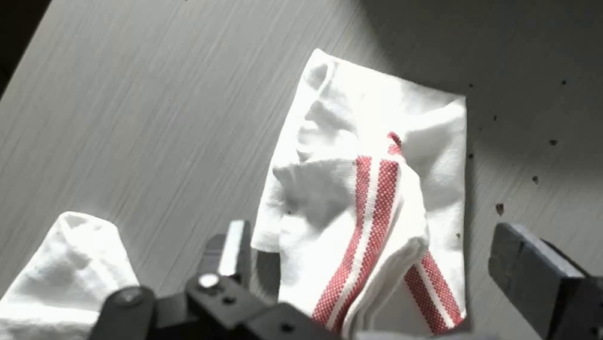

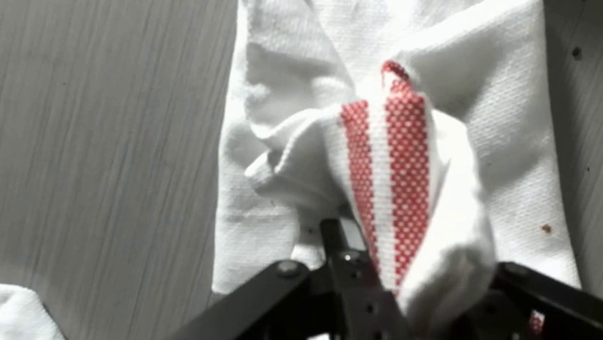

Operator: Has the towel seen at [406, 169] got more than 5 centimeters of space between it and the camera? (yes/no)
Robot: Yes
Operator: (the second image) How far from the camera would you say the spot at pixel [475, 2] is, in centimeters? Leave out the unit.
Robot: 17.6
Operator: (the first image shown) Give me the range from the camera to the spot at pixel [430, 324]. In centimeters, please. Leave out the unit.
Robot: 29.6
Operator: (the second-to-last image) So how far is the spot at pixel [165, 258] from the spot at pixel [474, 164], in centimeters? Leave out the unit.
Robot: 23.0
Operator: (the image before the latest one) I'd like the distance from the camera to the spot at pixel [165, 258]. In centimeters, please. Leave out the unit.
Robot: 31.1
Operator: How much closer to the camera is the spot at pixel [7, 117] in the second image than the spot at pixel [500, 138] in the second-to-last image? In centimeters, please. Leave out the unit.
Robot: 11.8
